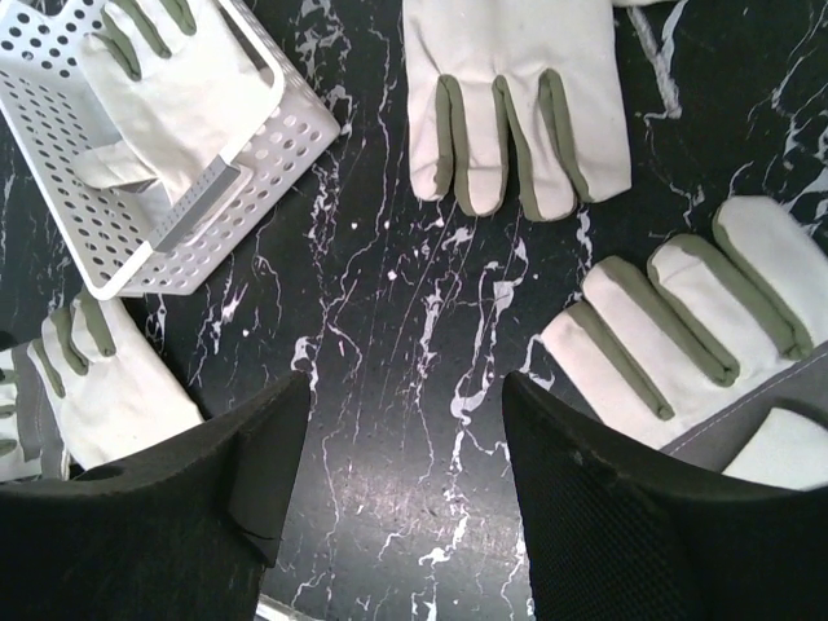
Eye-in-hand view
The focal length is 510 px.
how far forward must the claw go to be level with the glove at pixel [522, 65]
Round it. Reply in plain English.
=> In the pointing direction, the distance still to close between the jaws and the glove at pixel [522, 65] is 24 centimeters.
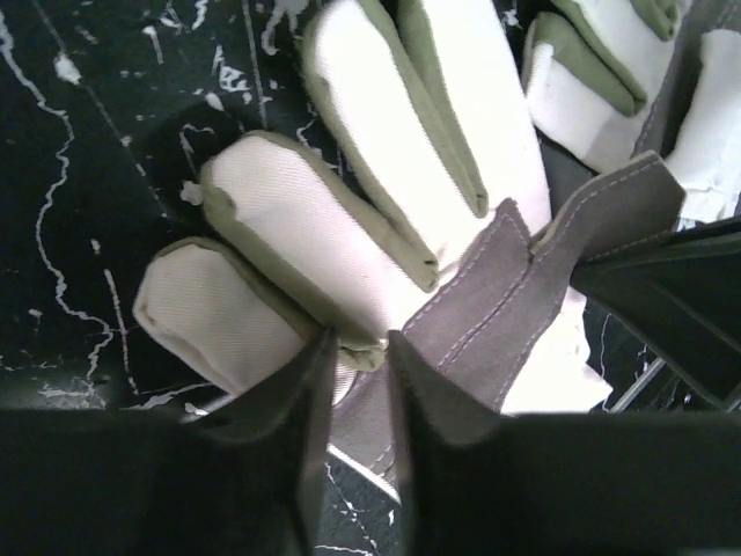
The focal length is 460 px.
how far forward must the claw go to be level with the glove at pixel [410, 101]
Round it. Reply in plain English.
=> In the pointing direction, the distance still to close between the jaws and the glove at pixel [410, 101] is 4 centimeters.
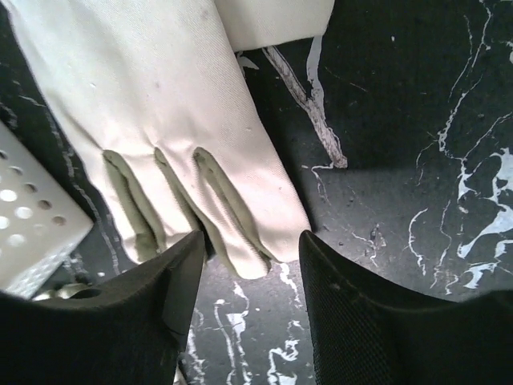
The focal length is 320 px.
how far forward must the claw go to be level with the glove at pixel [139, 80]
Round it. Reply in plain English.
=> In the pointing direction, the distance still to close between the jaws and the glove at pixel [139, 80] is 8 centimeters.
